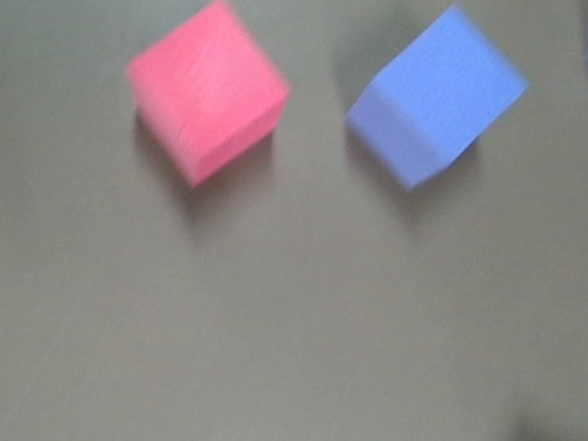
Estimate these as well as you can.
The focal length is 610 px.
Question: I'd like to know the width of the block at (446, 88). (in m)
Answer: 0.06 metres

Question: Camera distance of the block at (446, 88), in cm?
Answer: 32 centimetres

